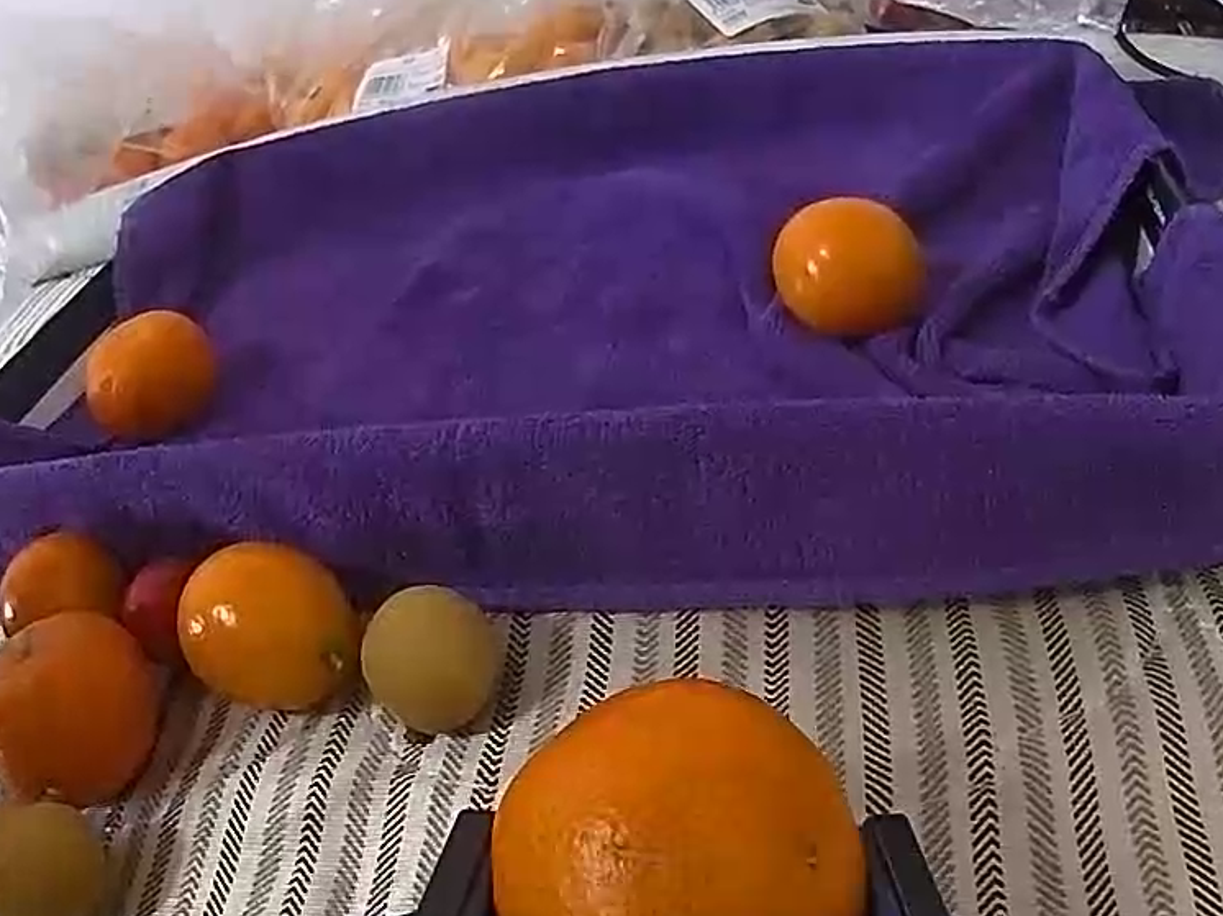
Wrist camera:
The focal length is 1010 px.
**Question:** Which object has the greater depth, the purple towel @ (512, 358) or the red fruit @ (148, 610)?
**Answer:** The purple towel

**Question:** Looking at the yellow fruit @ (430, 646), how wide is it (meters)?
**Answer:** 0.025 meters

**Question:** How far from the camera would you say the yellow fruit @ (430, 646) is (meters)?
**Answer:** 0.164 meters

